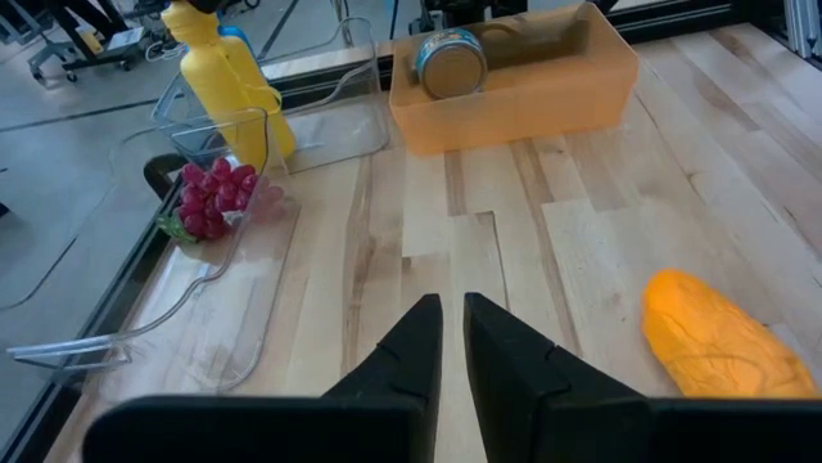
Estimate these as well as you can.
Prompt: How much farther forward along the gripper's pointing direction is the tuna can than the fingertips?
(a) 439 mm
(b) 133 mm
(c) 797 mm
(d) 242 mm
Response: (a)

